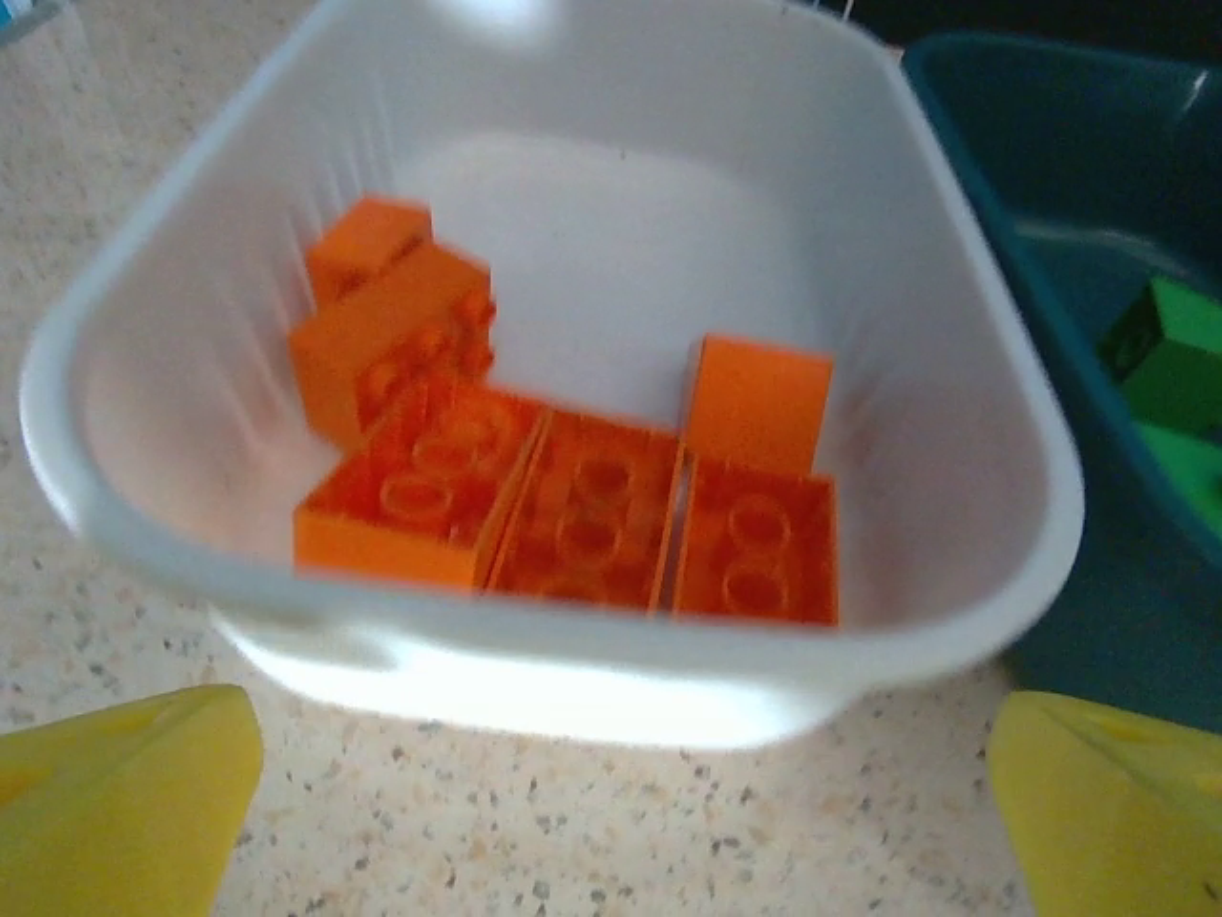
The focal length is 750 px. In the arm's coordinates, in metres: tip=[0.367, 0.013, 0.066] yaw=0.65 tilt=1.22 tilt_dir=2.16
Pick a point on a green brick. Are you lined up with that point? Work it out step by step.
Green brick: pixel (1159, 352)
Going straight down, the gripper lands at: (575, 850)
Error right in the image ≈ 0.157 m
Error up in the image ≈ 0.127 m
Image right, in the arm's axes = (cos(yaw), sin(yaw)) = (cos(0.65), sin(0.65)) = (0.796, 0.605)
Image up, in the arm's axes = (-sin(yaw), cos(yaw)) = (-0.605, 0.796)
Move = error right × image right + error up × image up = 0.157 × (0.796, 0.605) + 0.127 × (-0.605, 0.796) = (0.048, 0.196) m
New position = tip + move = (0.367, 0.013) + (0.048, 0.196) = (0.415, 0.209) m
Length of the move = √(0.048² + 0.196²) = 0.202 m
Lined up (within 0.02 m)? 0.202 ≥ 0.02, so no
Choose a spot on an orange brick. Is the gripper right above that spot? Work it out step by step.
Orange brick: pixel (757, 554)
Going straight down, the gripper lands at: (575, 850)
Error right in the image ≈ 0.032 m
Error up in the image ≈ 0.051 m
Image right, in the arm's axes = (cos(yaw), sin(yaw)) = (cos(0.65), sin(0.65)) = (0.796, 0.605)
Image up, in the arm's axes = (-sin(yaw), cos(yaw)) = (-0.605, 0.796)
Move = error right × image right + error up × image up = 0.032 × (0.796, 0.605) + 0.051 × (-0.605, 0.796) = (-0.005, 0.060) m
New position = tip + move = (0.367, 0.013) + (-0.005, 0.060) = (0.362, 0.073) m
Length of the move = √((-0.005)² + 0.060²) = 0.060 m
Lined up (within 0.02 m)? 0.060 ≥ 0.02, so no
